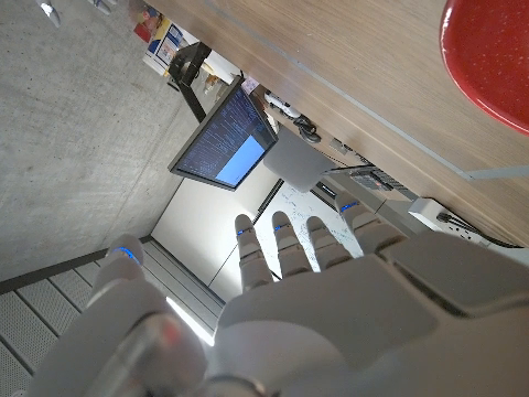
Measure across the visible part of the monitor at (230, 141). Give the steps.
Physical size ≈ 36.3 cm
Edges: (200, 181), (257, 107)
Size in pixels = √((257 - 200)² + (181 - 107)²) = 93 px
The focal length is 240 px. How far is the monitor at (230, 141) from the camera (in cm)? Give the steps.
Distance from the camera = focal length × physical size / size in pixels = 240 × 36.3 / 93 = 93.7 cm
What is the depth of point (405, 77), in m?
0.305
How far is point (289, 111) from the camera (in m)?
0.935
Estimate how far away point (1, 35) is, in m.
0.814
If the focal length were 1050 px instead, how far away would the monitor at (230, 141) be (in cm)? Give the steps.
Distance from the camera = focal length × physical size / size in pixels = 1050 × 36.3 / 93 = 409.8 cm
